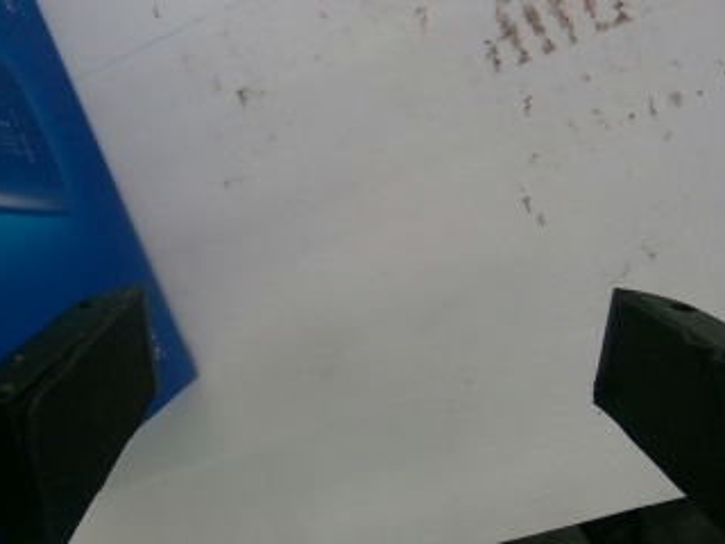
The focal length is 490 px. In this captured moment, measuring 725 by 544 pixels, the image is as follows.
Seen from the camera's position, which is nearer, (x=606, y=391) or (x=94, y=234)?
(x=606, y=391)

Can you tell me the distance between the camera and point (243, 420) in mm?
257

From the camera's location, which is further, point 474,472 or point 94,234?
point 474,472

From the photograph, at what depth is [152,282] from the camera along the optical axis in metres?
0.243

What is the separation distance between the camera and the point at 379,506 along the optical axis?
26.1 cm

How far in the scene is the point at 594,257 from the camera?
239 mm

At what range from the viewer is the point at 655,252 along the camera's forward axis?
0.237 meters

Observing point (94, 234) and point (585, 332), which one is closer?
point (94, 234)

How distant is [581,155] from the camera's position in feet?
0.763

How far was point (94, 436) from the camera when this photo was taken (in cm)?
7.3

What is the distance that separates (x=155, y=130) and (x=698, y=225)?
261 millimetres

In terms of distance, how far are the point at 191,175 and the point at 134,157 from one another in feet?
0.102

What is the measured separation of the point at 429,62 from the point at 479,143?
0.044m

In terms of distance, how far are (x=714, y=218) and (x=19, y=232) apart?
289 mm

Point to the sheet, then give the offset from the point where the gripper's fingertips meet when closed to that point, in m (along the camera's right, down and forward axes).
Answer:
(388, 282), offset (0.012, -0.003, 0.130)

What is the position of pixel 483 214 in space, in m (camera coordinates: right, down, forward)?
(0.057, -0.027, 0.238)

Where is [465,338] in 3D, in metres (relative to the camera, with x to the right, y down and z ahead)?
(0.050, 0.033, 0.247)

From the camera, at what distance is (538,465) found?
0.833ft
